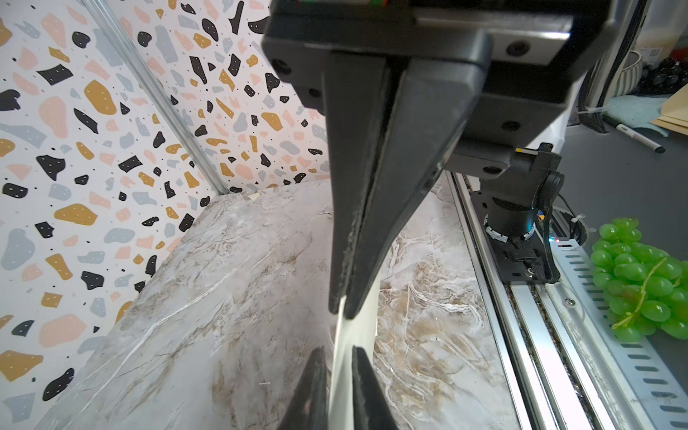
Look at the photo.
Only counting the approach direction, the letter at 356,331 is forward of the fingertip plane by 1.0 centimetres.
